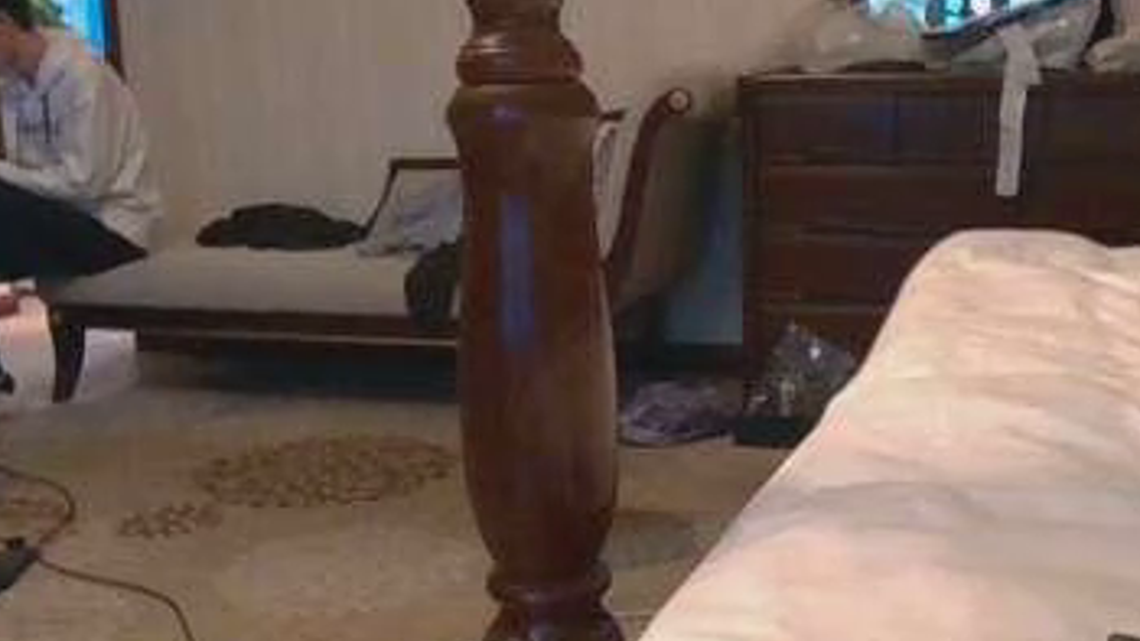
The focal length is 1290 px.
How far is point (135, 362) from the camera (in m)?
3.996
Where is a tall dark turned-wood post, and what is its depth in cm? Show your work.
Pixel: (535, 333)
Edges: (464, 164), (591, 158)
Size in pixels = sqrt((591 - 464)^2 + (164 - 158)^2) = 127 px
Actual size: about 7.4 cm
Distance from the camera = focal length * actual size / size in pixels = 1290 * 7.4 / 127 = 75.2 cm
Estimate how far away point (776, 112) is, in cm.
324.1
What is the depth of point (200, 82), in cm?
408.4
